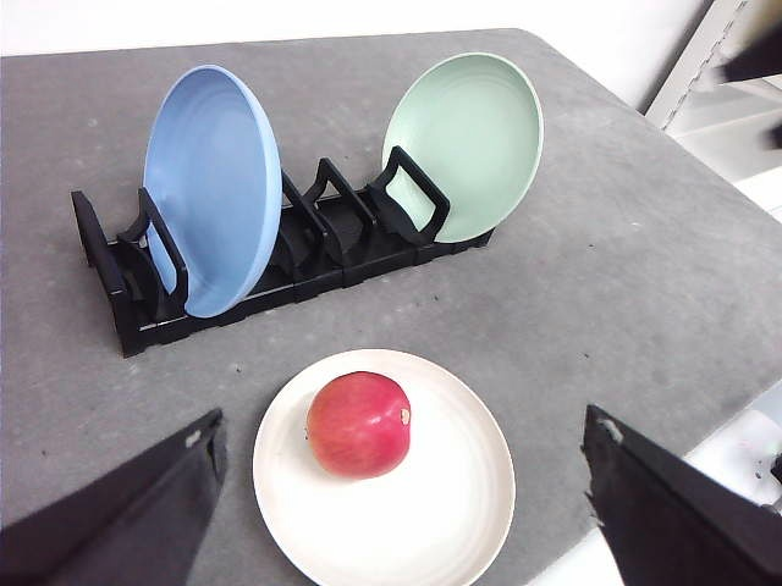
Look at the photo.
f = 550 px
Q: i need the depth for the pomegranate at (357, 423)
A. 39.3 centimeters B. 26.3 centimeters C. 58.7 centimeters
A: A
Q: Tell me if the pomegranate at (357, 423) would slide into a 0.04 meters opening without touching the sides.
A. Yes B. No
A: B
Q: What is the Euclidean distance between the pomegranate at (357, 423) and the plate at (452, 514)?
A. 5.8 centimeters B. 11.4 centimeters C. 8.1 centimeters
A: B
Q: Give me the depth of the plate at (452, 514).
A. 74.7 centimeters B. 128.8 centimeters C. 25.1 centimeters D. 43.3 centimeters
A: D
